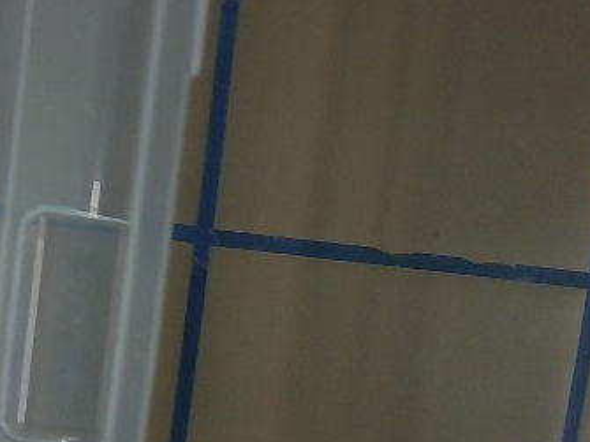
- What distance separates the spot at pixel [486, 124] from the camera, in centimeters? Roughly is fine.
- 48 cm
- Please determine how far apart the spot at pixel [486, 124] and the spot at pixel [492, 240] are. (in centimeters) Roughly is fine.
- 7 cm
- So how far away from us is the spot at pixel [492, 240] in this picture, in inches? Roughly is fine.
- 19 in
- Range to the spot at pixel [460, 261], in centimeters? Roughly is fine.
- 49 cm
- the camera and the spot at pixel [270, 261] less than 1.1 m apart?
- Yes
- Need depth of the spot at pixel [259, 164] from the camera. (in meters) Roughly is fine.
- 0.47 m
